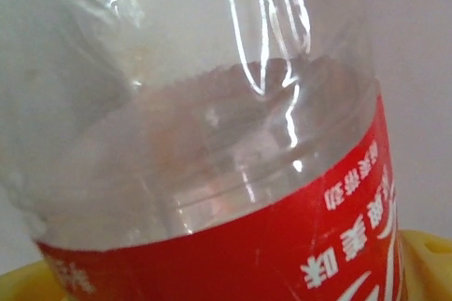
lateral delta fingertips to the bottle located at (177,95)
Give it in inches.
left: 1.4
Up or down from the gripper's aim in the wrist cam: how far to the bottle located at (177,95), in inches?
up: 0.8
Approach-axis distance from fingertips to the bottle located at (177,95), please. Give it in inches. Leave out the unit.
2.1
